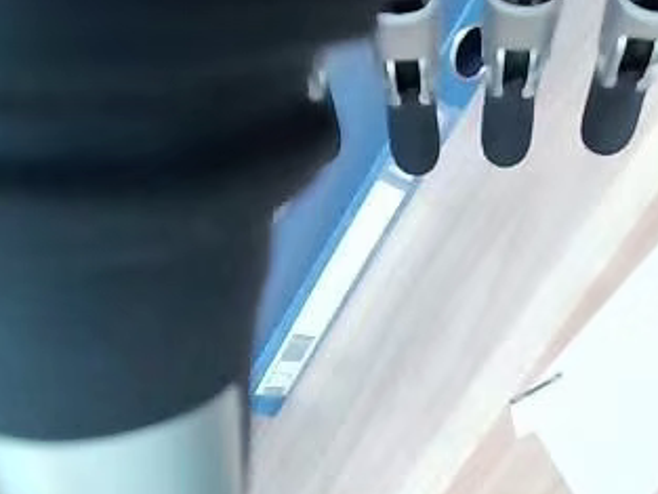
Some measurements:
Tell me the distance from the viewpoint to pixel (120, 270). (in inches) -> 2.4 inches
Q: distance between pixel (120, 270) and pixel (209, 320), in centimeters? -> 1.1 centimeters
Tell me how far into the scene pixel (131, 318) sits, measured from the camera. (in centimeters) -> 6.3 centimeters
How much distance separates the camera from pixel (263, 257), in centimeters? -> 7.2 centimeters
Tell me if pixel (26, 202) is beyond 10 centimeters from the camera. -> no
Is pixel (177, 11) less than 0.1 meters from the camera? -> yes
